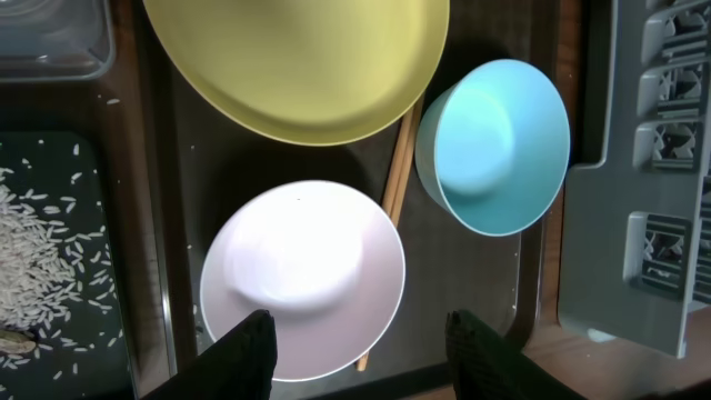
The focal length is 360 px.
Q1. Identify whether the white bowl located at (304, 261) is left or right of the gripper in the image.
A1. left

Q2. Say whether I should move up or down, in my camera's view, to point at the round yellow plate located at (312, 68).
A2. up

Q3. How far do I need to slide sideways to line up with the round yellow plate located at (312, 68)?
A3. left by 29 mm

Q4. What advance is still needed to bring the fingertips level with the white bowl located at (304, 261)?
A4. 134 mm

Q5. I need the approach-axis distance from the fingertips to the round yellow plate located at (312, 68).
A5. 178 mm

